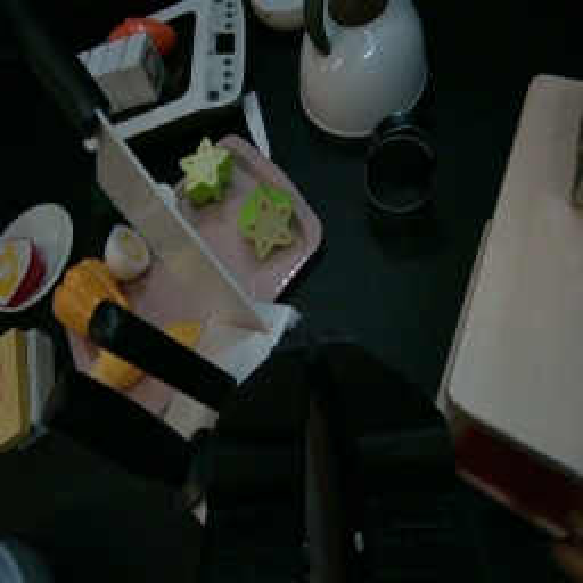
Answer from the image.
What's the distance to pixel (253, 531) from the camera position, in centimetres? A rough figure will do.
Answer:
~7 cm
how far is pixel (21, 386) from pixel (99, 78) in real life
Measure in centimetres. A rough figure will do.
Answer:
~22 cm
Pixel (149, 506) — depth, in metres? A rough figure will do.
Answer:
~0.26 m
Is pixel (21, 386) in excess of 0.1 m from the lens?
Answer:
yes
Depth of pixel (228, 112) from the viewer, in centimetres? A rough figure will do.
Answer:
~35 cm
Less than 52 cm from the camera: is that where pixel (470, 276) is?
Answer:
yes
